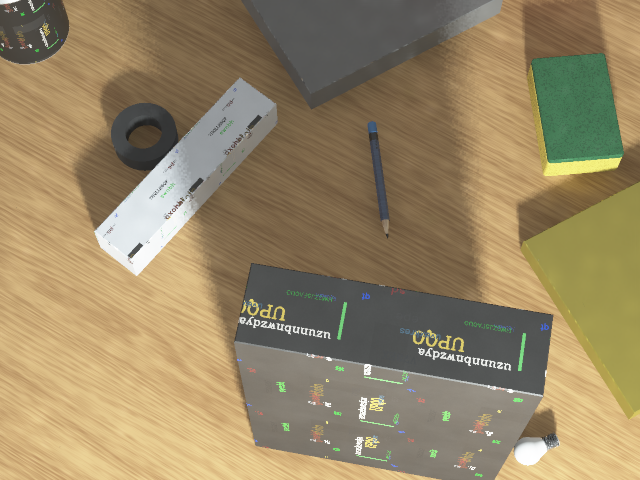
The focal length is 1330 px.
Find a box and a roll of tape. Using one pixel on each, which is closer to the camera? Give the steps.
Box: pixel (387, 373), depth ≈ 81.1 cm
Roll of tape: pixel (136, 120), depth ≈ 116.3 cm
Compare the depths: 81.1 < 116.3
Closer to the camera: box
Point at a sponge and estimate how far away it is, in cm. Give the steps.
Location: (574, 114)
Opposite edges: (565, 56), (585, 172)
Size in the image = √((585 − 565)² + (172 − 56)²) = 118 px
Actual size ≈ 10.5 cm
Distance from the camera = focal length × actual size ÷ size in the image = 1330 × 10.5 ÷ 118 = 118.3 cm
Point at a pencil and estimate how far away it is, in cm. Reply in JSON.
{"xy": [379, 176], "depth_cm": 114.9}
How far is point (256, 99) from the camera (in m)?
1.143
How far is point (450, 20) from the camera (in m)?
1.180
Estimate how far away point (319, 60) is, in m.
1.165
